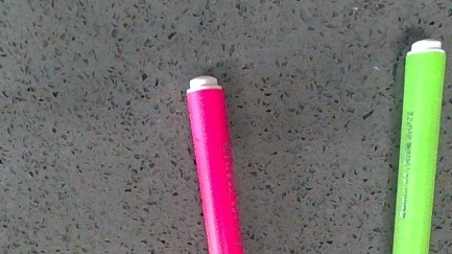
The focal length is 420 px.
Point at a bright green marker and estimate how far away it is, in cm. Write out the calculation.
Location: (414, 195)
Endpoints: (397, 189), (433, 192)
Span in pixels = √((433 - 397)² + (192 - 189)²) = 36 px
Physical span ≈ 1.5 cm
Depth = focal length · physical span / span in pixels = 420 · 1.5 / 36 = 17.5 cm
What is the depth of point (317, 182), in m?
0.186
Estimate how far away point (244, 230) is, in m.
0.193
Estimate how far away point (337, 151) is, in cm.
18.3
